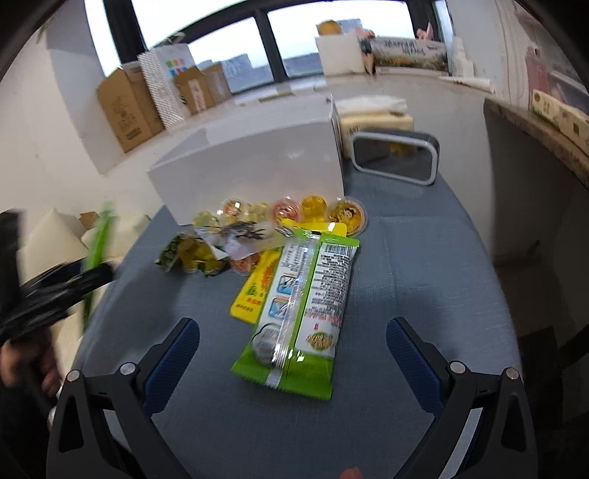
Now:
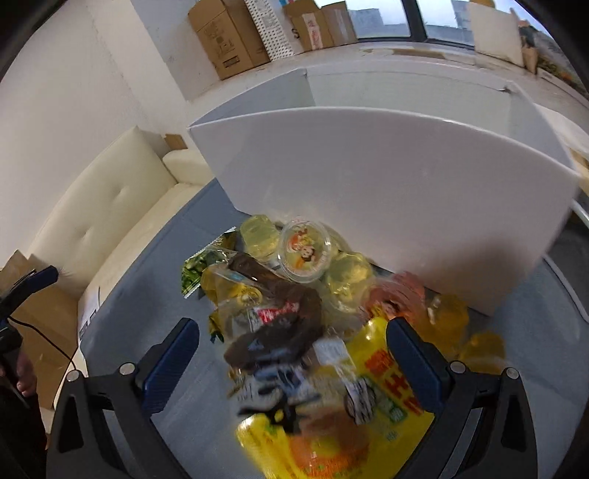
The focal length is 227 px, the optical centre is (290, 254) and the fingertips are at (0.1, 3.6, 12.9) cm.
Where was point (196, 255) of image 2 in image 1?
[168, 244]
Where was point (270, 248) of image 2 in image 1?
[213, 224]
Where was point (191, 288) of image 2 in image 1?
[170, 263]
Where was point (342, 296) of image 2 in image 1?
[260, 219]
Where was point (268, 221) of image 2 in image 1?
[207, 212]
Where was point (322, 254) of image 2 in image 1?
[243, 209]
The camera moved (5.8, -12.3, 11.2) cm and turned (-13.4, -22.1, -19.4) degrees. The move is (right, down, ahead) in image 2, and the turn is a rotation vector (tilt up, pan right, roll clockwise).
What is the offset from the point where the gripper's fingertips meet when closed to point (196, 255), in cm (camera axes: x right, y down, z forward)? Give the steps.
Same point in image 1: (168, 244)
Lens distortion: too large to triangulate
Depth ≈ 19.8 cm
Right of the camera ≈ -8.8 cm
Down from the camera ≈ 0.1 cm
From the fingertips = (right, down, depth) − fingertips = (-8.8, 0.1, 19.8) − (0.1, 3.6, 12.9) = (-8.9, -3.5, 6.9) cm
Between the fingers? no
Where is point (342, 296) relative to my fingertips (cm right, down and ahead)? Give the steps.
Same point in image 1: (260, 219)
Lens distortion: small
With the camera's turn undone = (260, 219) rotated by (13.4, 22.1, 19.4) degrees = (374, 166)
Disparity in y = 166 − 296 = -130 px
Pixels from centre = 166 − 254 = -88 px
Depth = (focal length × move down − pixels from centre × move ahead) ÷ disparity = (227 × (-12.3) − (-88) × 11.2) ÷ (-130) = (-2792.1 − (-985.6)) ÷ (-130) = -1806.5 ÷ (-130) = 13.9 cm
Right of the camera = (x − centre x) × depth ÷ focal length = (342 − 290) × 13.9 ÷ 227 = 3.2 cm
Down from the camera = (y − centre y) × depth ÷ focal length = (296 − 254) × 13.9 ÷ 227 = 2.6 cm
From the fingertips = (right, down, depth) − fingertips = (3.2, 2.6, 13.9) − (0.1, 3.6, 12.9) = (3.1, -1.0, 1.0) cm
Between the fingers? maybe
